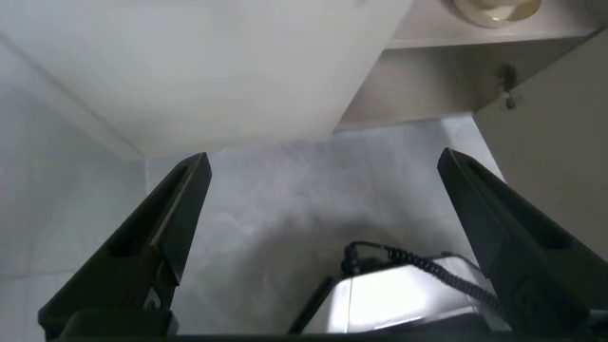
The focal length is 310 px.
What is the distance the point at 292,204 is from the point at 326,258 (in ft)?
0.488

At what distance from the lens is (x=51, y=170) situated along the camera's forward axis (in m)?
0.355

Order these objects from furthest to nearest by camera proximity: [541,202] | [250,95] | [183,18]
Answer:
[541,202]
[250,95]
[183,18]

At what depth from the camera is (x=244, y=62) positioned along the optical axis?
1.125 feet

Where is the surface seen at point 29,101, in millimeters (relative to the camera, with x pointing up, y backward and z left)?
(77, -320, 285)

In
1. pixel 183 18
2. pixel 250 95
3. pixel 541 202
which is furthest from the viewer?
pixel 541 202

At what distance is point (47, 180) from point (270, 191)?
43.8cm

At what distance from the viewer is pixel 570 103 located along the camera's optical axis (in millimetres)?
534

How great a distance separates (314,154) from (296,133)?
0.156 m

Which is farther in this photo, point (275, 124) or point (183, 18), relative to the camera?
point (275, 124)

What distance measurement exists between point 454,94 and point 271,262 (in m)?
0.575

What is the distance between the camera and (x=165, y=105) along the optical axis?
400mm

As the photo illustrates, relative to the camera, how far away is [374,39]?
1.169 ft

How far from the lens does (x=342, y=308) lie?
482mm

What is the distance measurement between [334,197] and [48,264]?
550 millimetres

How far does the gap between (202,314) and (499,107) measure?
77.1cm

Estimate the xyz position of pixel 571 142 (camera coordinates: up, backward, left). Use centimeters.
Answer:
(5.8, -55.2, -48.1)

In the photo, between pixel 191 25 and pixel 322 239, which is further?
pixel 322 239

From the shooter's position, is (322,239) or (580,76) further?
(322,239)

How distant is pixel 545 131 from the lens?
0.587m

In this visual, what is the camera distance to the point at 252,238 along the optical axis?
70.1cm

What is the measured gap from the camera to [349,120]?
66.5 cm

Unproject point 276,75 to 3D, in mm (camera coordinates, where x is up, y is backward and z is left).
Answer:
(124, -388, 33)
